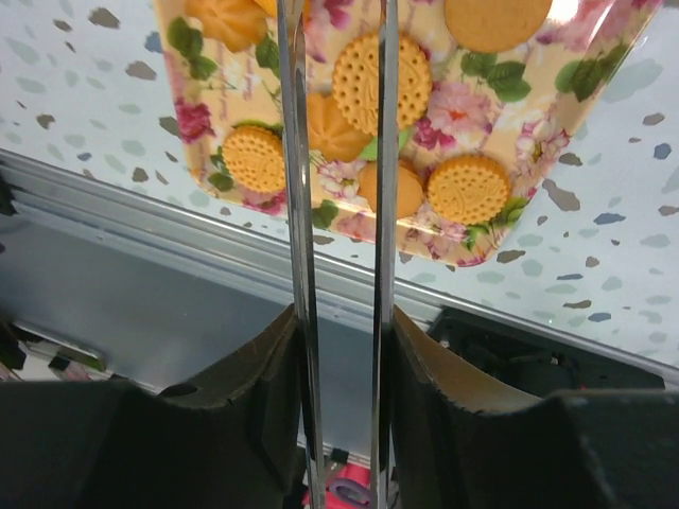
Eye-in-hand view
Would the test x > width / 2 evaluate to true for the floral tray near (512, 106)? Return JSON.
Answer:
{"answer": "yes"}
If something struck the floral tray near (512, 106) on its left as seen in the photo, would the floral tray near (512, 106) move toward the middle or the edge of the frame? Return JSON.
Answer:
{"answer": "the edge"}
